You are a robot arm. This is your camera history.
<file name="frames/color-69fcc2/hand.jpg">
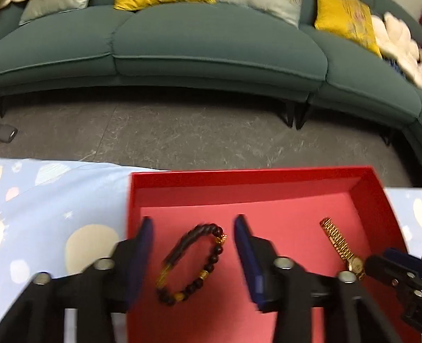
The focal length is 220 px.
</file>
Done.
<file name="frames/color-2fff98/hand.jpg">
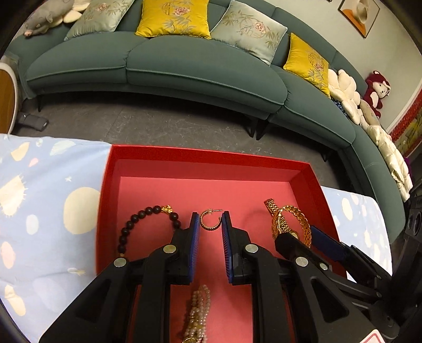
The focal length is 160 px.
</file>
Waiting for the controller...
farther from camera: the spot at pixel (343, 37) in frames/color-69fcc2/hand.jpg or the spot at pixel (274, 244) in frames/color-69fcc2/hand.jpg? spot at pixel (343, 37) in frames/color-69fcc2/hand.jpg
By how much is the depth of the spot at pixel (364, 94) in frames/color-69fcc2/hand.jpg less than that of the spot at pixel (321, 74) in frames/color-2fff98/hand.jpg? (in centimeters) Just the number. 14.2
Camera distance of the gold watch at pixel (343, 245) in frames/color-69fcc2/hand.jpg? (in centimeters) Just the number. 18.3
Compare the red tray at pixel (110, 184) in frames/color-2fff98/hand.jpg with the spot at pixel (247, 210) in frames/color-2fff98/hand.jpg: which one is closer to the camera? red tray at pixel (110, 184) in frames/color-2fff98/hand.jpg
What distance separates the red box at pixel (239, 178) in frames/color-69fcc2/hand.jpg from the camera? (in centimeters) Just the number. 16.8
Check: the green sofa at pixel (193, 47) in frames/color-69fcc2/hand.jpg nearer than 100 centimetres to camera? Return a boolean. True
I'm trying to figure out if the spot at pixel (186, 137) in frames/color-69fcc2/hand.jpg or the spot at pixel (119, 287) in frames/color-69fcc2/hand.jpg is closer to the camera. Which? spot at pixel (119, 287) in frames/color-69fcc2/hand.jpg
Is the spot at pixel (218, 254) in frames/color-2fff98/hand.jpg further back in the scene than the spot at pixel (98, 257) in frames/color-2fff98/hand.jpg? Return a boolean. True
